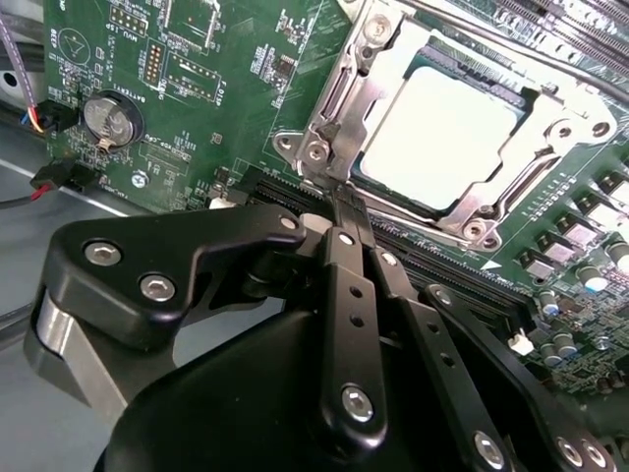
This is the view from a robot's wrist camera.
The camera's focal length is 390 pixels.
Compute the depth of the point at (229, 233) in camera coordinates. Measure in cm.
About 9.5 centimetres
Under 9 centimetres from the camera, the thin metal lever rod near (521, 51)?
No
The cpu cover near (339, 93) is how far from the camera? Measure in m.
About 0.130 metres
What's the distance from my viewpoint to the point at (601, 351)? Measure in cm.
About 18.9 centimetres
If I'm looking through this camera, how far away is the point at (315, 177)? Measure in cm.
About 15.2 centimetres
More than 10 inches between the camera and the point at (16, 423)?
No
